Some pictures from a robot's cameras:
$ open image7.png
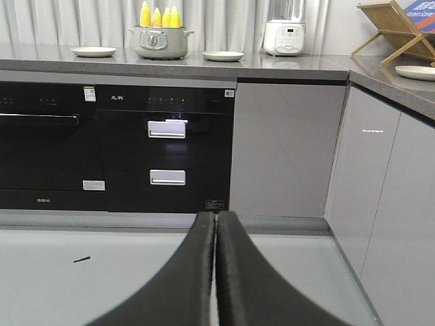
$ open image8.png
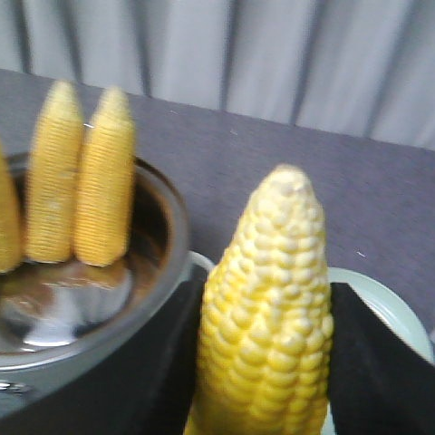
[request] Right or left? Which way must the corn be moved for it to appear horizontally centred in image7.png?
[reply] Right.
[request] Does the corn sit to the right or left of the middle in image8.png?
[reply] Left.
